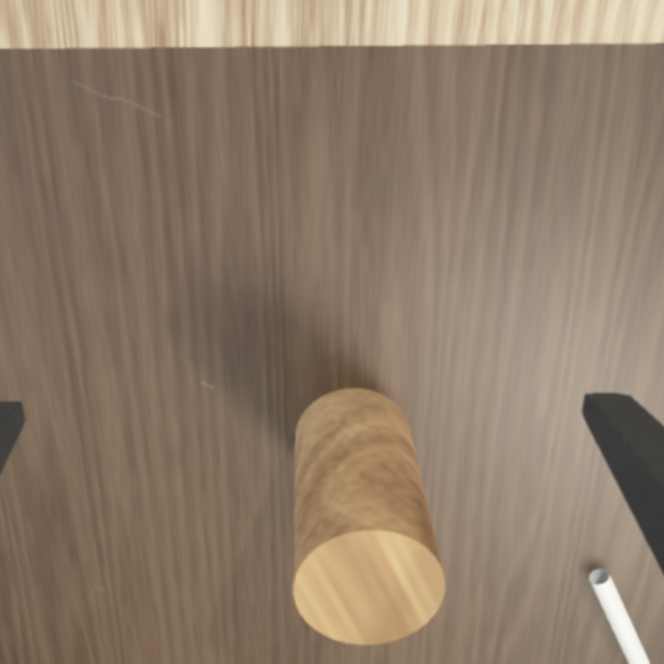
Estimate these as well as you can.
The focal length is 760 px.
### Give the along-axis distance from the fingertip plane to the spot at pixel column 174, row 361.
~8.2 cm

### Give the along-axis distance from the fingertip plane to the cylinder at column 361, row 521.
~2.5 cm

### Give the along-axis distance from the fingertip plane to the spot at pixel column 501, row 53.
~8.3 cm

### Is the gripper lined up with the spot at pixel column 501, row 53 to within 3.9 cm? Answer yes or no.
No

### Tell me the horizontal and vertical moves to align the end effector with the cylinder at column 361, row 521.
Right: 1.2 cm; down: 4.5 cm

